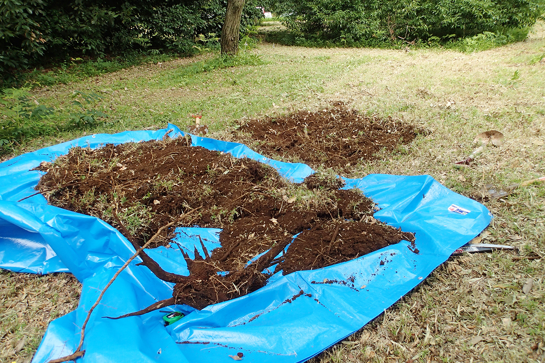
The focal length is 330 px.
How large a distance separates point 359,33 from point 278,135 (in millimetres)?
7999

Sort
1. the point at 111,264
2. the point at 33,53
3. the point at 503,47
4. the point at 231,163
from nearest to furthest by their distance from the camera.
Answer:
the point at 111,264 < the point at 231,163 < the point at 33,53 < the point at 503,47

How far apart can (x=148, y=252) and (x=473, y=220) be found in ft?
8.20

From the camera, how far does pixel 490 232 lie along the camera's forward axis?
2572 mm

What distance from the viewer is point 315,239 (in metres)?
2.48

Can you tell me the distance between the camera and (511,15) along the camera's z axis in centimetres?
895

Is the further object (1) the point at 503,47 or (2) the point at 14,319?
(1) the point at 503,47

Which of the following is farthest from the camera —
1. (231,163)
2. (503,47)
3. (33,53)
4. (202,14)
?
(202,14)

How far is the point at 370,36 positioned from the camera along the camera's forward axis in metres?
10.7

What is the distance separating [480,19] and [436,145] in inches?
284

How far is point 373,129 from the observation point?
446cm

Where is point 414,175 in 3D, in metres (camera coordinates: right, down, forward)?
(1.49, -0.07, 3.44)

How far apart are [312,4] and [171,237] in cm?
1100

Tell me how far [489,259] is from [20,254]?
135 inches

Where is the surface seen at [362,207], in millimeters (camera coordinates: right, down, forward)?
(777, 225, 2840)

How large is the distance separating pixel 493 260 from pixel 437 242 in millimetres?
395

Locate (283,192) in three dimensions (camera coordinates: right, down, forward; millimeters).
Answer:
(97, 99, 3016)

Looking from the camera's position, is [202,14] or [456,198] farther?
[202,14]

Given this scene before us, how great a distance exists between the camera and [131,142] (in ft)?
12.5

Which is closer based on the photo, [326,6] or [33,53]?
[33,53]

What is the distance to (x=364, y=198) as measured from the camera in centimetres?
296

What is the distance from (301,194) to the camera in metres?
3.03

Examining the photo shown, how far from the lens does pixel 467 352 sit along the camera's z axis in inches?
71.2
